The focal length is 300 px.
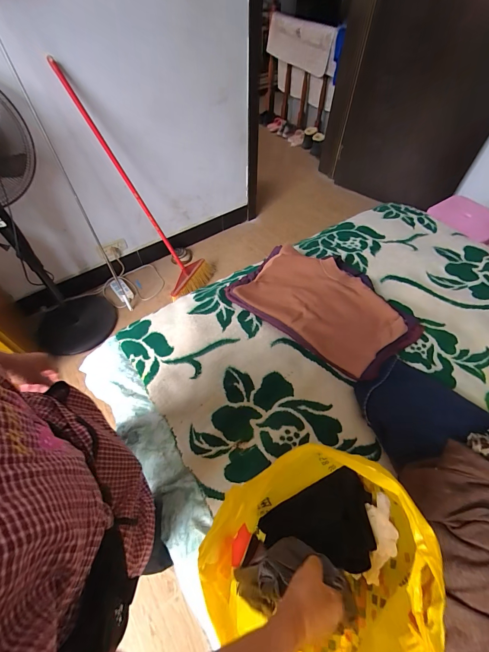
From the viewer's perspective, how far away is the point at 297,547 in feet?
1.536

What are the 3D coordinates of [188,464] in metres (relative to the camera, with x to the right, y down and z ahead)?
(-0.136, 0.333, 0.711)

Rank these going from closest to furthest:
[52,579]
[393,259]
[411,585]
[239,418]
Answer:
[52,579] < [411,585] < [239,418] < [393,259]

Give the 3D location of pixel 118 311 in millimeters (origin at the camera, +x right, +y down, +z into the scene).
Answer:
(-715, -79, 1675)

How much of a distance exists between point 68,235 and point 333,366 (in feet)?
4.571

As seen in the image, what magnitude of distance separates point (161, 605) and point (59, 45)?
193.1 cm

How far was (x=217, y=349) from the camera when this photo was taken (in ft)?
2.812

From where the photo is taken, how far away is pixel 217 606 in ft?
1.387

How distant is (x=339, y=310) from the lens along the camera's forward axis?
89.5 centimetres

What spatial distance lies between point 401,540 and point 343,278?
2.279 ft

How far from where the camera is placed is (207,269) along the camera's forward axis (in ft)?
5.863

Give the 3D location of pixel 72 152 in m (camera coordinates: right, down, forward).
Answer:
(-0.757, -0.765, 1.302)

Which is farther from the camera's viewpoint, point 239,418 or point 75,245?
point 75,245

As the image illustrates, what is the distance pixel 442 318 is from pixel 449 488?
56.4 cm

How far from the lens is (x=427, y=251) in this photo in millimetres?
1142

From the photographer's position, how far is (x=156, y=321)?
38.89 inches

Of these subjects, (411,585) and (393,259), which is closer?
(411,585)

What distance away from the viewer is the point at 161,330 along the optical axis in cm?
95.7

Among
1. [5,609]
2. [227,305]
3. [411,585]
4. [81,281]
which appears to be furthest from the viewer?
[81,281]

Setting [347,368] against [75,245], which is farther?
[75,245]

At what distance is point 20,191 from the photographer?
1158 mm

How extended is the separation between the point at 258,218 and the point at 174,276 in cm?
78.3

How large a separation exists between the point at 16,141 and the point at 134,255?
0.788 m
